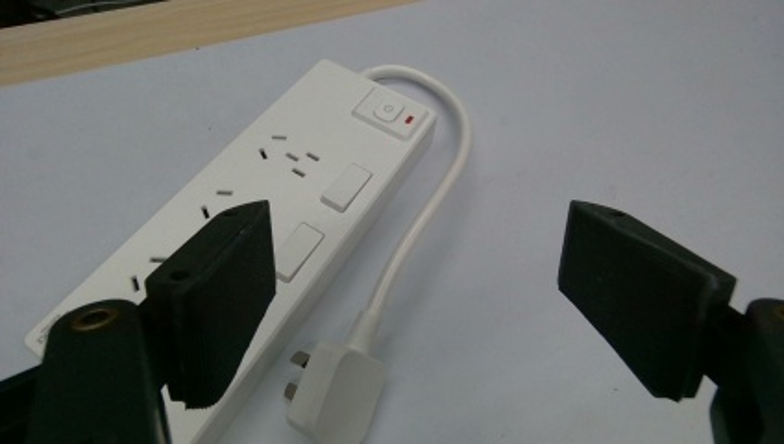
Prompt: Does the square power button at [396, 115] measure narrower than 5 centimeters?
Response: Yes.

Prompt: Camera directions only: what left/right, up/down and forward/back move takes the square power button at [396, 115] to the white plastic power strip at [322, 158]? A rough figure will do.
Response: Left by 4 centimeters, then down by 3 centimeters, then back by 2 centimeters.

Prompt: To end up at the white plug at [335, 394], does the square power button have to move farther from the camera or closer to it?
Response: Closer.

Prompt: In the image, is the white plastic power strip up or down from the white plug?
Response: Up.

